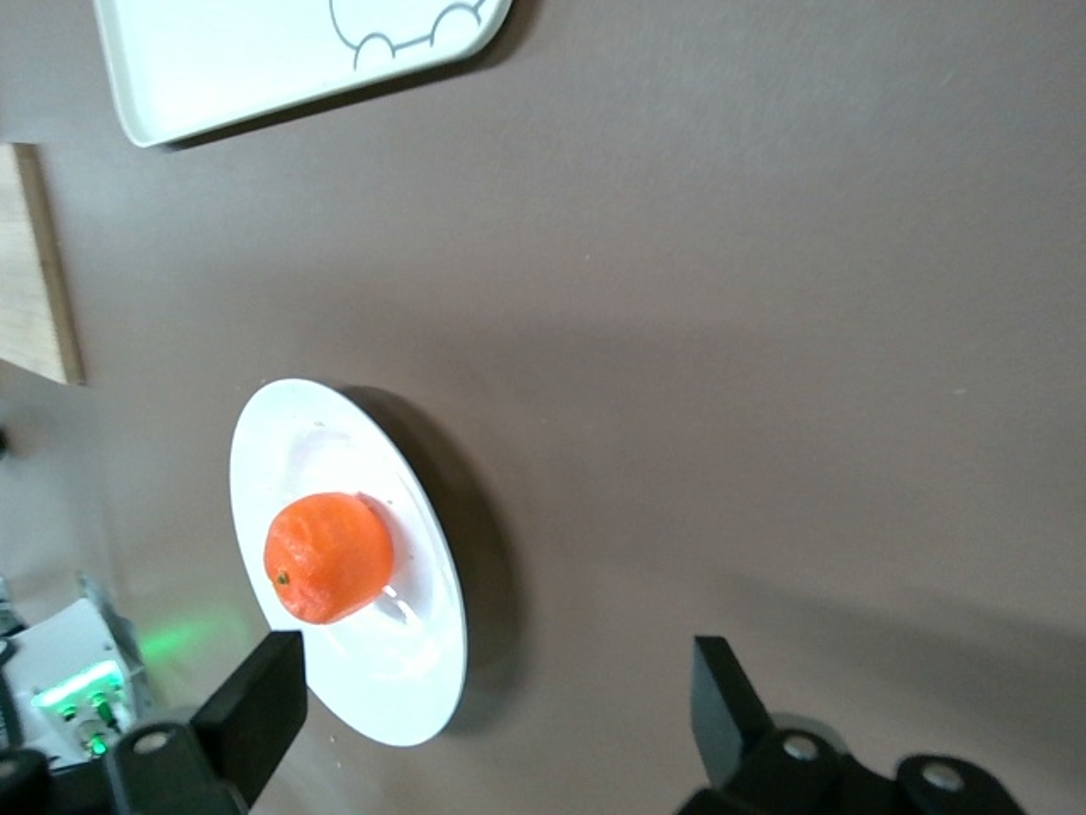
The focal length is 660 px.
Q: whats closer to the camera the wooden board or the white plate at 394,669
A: white plate
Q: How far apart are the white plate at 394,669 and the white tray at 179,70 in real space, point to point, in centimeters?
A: 40.5
